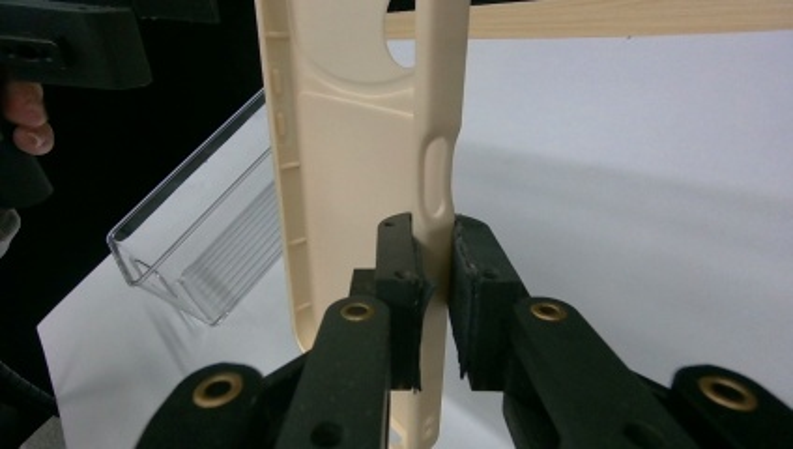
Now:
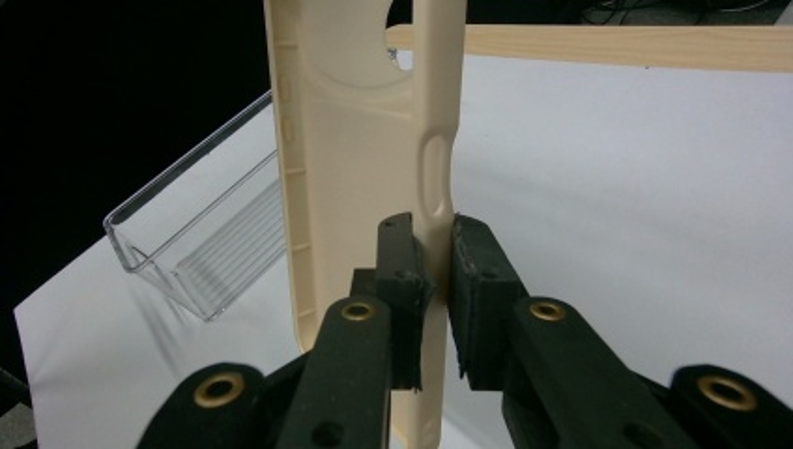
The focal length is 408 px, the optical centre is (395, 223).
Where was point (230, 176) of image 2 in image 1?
[228, 182]
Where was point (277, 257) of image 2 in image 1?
[275, 258]
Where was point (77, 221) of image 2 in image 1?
[91, 237]
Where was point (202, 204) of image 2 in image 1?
[203, 212]
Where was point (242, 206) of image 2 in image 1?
[240, 211]
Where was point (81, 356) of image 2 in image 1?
[100, 367]
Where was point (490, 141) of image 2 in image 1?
[474, 127]
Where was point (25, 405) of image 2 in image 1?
[55, 416]
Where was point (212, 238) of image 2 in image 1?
[213, 245]
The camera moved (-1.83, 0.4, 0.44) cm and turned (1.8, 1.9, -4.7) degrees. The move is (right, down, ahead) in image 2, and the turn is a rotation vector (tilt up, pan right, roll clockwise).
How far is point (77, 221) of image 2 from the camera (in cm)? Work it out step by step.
In image 1: (91, 237)
Lens distortion: small
Without the rotation = (91, 237) rotated by (-1.8, -1.9, 4.7) degrees = (69, 224)
Disparity in x = 69 - 77 = -8 px, too small to triangulate
Depth ≈ 67.9 cm
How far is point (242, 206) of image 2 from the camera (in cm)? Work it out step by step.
In image 1: (240, 211)
Lens distortion: small
Without the rotation = (240, 211) rotated by (-1.8, -1.9, 4.7) degrees = (225, 210)
Disparity in x = 225 - 242 = -17 px
Pixels from centre = 225 - 395 = -170 px
Depth = (focal length · move right - pixels from centre · move ahead) / disparity = (408 · (-1.83) - (-170) · 0.44) / (-17) = (-746.64 - (-74.8)) / (-17) = -671.84 / (-17) = 39.5 cm
